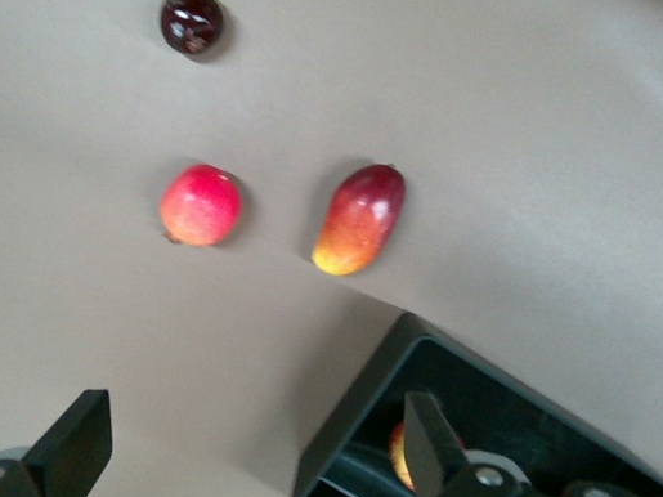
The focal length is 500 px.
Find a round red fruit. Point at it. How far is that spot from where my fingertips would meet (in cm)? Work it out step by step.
Where the fingertips would meet: at (257, 418), depth ≈ 16.4 cm
Round red fruit: at (202, 198), depth ≈ 46.4 cm
Ahead = object depth - fingertip depth = 46.4 - 16.4 = 30.0 cm
Right of the fingertips ≈ -6.9 cm
Down from the fingertips ≈ -9.1 cm
Distance = √(ahead² + right² + down²) = √(30.0² + (-6.9)² + (-9.1)²) = 32.1 cm
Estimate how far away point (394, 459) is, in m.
0.504
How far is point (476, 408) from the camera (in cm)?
54.9
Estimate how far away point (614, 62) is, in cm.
48.2
